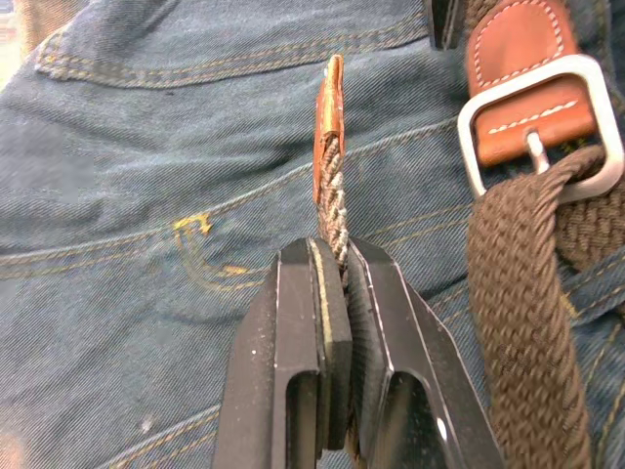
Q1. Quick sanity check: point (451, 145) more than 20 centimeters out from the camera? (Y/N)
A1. N

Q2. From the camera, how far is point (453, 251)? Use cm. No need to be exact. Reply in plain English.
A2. Point (453, 251) lies at roughly 13 centimeters from the camera.

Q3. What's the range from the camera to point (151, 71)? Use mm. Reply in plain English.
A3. Point (151, 71) sits 191 millimeters from the camera.

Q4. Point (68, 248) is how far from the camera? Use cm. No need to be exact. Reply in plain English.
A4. Point (68, 248) appears at a camera distance of 17 centimeters.

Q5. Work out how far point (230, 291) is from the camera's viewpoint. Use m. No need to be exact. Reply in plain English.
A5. Point (230, 291) appears at a camera distance of 0.15 meters.

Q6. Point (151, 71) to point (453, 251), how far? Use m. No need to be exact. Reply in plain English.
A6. As the crow flies, point (151, 71) to point (453, 251) is 0.17 meters.

